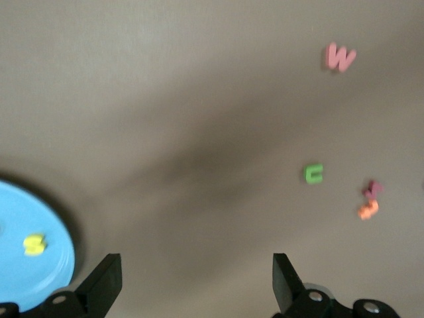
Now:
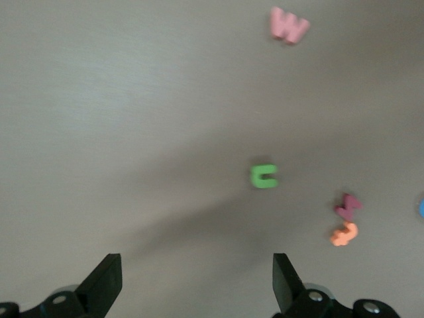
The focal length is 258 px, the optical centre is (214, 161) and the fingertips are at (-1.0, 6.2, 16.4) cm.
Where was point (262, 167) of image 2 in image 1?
[313, 167]
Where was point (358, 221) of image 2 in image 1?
[380, 200]
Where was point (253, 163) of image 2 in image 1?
[305, 165]
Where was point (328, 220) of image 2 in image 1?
[357, 200]
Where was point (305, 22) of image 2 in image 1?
[352, 52]
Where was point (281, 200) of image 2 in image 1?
[324, 190]
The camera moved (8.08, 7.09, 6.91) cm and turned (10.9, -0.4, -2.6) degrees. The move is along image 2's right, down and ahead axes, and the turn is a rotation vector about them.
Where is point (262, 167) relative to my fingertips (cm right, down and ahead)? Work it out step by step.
Match in image 1: (313, 167)
Lens distortion: small
Without the rotation = (313, 167) rotated by (-10.9, 0.4, 2.6) degrees = (316, 222)
Parallax in y = 222 - 167 = 55 px
Pixels from centre = 222 - 161 = 61 px
Depth = (focal length · move down - pixels from centre · move ahead) / parallax = (258 · 7.09 - 61 · 6.91) / 55 = (1829.22 - 421.51) / 55 = 1407.71 / 55 = 25.6 cm
Right of the camera = (x - centre x) · depth / focal length = (262 - 214) · 25.6 / 258 = 4.8 cm
Down from the camera = (y - centre y) · depth / focal length = (167 - 161) · 25.6 / 258 = 0.6 cm
From the fingertips = (right, down, depth) - fingertips = (4.8, 0.6, 25.6) - (-1.0, 6.2, 16.4) = (5.8, -5.6, 9.2) cm
Would the fingertips close on that exact spot? no
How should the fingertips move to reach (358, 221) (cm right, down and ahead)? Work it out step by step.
Match in image 1: (380, 200)
Lens distortion: small
Without the rotation = (380, 200) rotated by (-10.9, 0.4, 2.6) degrees = (388, 261)
Parallax in y = 261 - 221 = 40 px
Pixels from centre = 261 - 161 = 100 px
Depth = (focal length · move down - pixels from centre · move ahead) / parallax = (258 · 7.09 - 100 · 6.91) / 40 = (1829.22 - 691) / 40 = 1138.22 / 40 = 28.5 cm
Right of the camera ≈ 16.1 cm
Down from the camera ≈ 6.7 cm
From the fingertips = (right, down, depth) - fingertips = (16.1, 6.7, 28.5) - (-1.0, 6.2, 16.4) = (17.1, 0.5, 12.1) cm
Would the fingertips close on that exact spot? no
